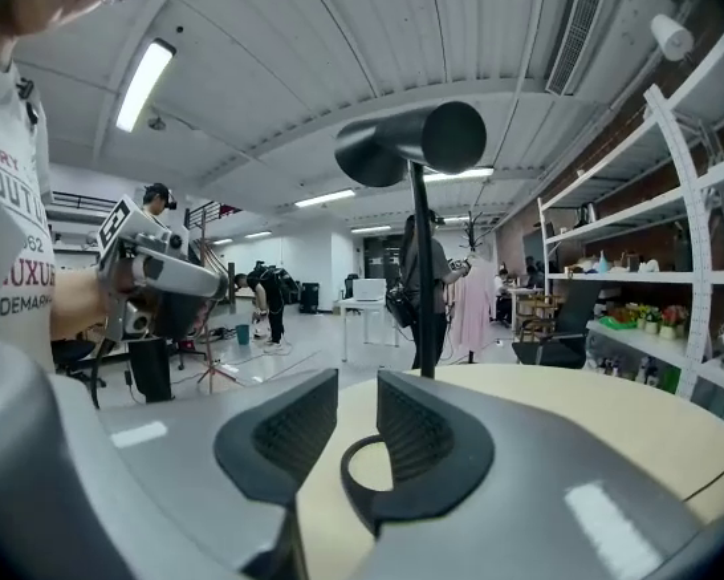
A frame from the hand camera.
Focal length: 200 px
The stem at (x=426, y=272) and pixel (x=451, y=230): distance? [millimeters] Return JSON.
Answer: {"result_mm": 4994}
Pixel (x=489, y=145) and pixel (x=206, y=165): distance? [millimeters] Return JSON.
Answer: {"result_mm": 4318}
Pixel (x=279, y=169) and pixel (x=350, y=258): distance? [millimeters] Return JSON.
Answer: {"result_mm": 2736}
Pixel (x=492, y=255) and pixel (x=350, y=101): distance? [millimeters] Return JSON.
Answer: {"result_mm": 4467}
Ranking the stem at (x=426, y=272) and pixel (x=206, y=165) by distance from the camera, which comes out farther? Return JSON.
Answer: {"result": "pixel (x=206, y=165)"}
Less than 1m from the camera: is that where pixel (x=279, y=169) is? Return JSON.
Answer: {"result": false}
